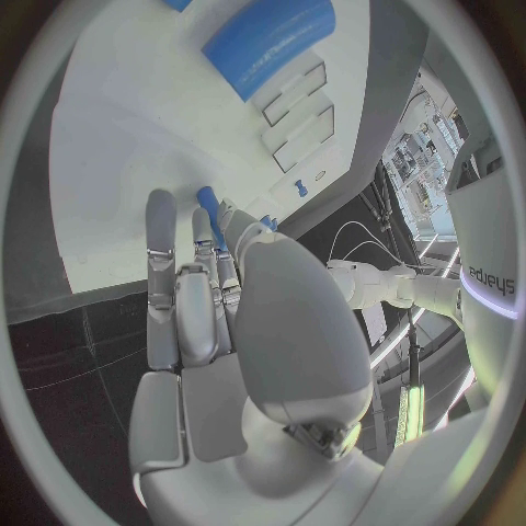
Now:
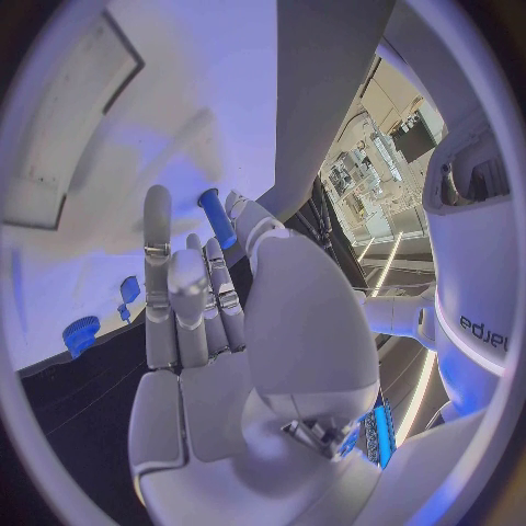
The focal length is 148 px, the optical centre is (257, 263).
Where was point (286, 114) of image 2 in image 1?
[360, 132]
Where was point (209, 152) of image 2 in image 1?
[326, 153]
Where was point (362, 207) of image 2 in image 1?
[426, 197]
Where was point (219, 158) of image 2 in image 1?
[328, 155]
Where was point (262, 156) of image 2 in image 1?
[345, 153]
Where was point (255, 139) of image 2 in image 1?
[344, 146]
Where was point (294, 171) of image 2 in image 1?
[361, 160]
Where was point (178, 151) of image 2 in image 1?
[317, 152]
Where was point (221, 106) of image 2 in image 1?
[336, 135]
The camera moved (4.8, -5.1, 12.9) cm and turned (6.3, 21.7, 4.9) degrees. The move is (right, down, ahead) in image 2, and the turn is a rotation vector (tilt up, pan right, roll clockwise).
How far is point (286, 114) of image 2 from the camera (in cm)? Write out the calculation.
Match in image 1: (360, 132)
Lens distortion: too large to triangulate
Depth ≈ 10.6 cm
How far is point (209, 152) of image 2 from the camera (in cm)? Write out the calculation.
Match in image 1: (326, 153)
Lens distortion: too large to triangulate
Depth ≈ 9.2 cm
